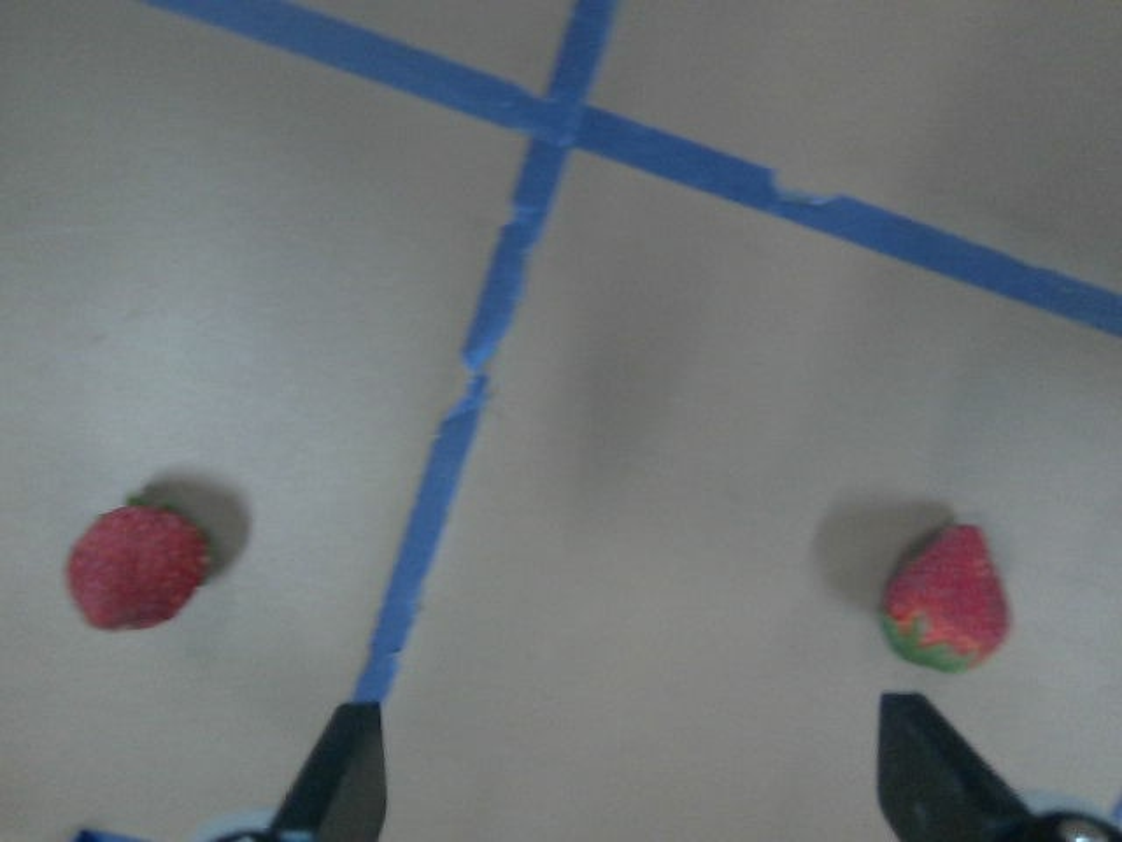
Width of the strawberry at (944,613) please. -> ~3.2 centimeters.
